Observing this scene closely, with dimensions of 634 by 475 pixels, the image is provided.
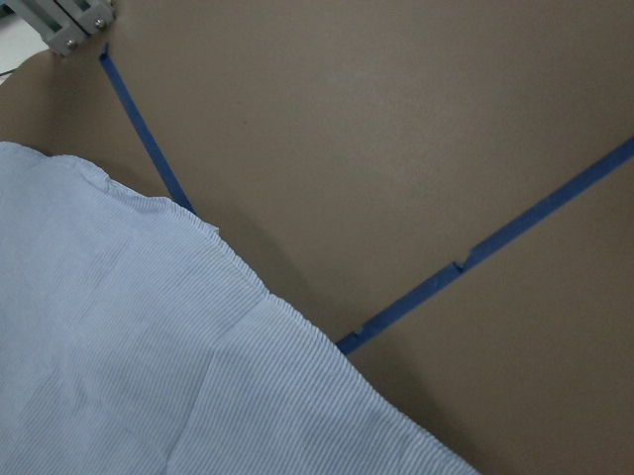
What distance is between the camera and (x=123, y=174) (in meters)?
0.371

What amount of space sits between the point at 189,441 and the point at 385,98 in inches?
10.35

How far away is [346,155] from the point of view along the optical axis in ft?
1.054

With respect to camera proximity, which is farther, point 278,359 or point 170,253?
point 170,253

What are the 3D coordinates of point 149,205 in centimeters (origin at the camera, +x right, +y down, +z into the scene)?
(-12.3, -2.2, 33.4)

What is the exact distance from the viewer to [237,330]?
0.905ft

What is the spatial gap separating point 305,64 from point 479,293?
0.714 feet

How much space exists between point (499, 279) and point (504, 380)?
56 mm

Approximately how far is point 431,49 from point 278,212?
0.532ft

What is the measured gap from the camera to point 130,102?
1.296 feet

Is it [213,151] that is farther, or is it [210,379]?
[213,151]

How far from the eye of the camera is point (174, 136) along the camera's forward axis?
369mm

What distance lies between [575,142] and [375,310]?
0.161m

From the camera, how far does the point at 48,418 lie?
0.314 metres

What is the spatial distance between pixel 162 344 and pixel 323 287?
0.359ft

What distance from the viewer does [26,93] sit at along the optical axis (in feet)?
1.425

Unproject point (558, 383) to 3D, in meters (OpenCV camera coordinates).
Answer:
(0.127, 0.078, 0.242)

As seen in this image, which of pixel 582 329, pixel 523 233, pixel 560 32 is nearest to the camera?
pixel 582 329

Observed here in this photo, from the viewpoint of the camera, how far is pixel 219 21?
39.9 centimetres

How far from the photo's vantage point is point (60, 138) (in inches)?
15.88

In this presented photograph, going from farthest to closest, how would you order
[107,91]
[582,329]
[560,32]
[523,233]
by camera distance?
[107,91] > [560,32] > [523,233] > [582,329]

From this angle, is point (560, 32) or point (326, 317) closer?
point (326, 317)

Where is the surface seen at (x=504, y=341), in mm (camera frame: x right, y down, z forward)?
(104, 59, 255)
